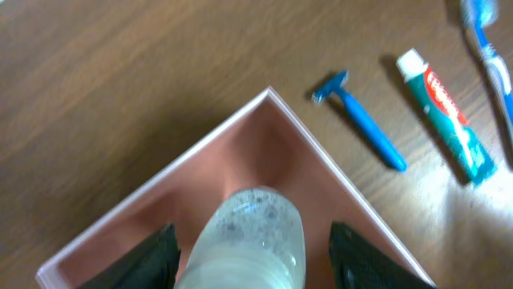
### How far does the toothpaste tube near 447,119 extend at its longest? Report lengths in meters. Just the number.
0.14

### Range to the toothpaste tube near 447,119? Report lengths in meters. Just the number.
0.25

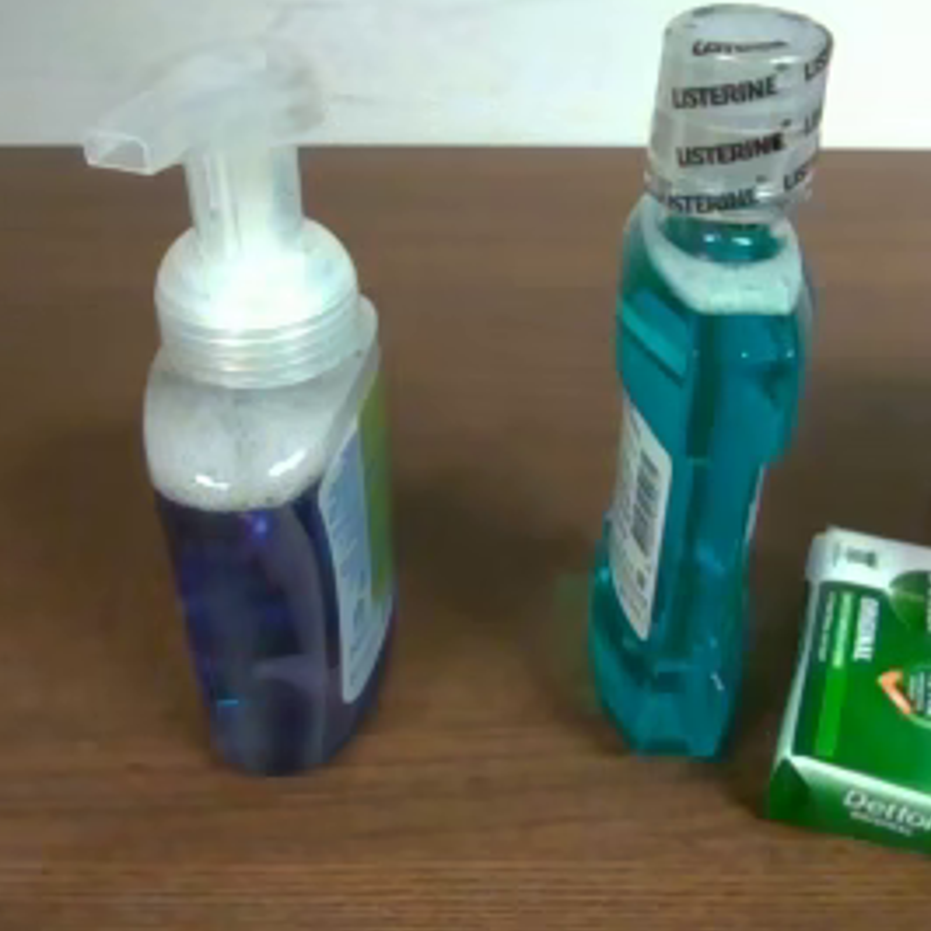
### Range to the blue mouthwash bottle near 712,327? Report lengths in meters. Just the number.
0.22

